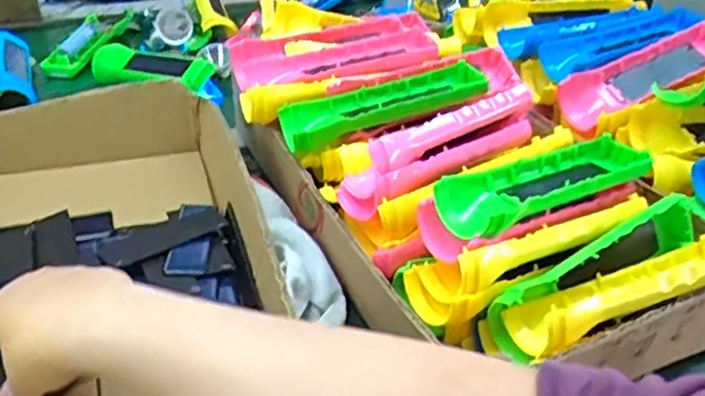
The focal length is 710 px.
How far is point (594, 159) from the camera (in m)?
0.427
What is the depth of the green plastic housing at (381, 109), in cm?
53.1
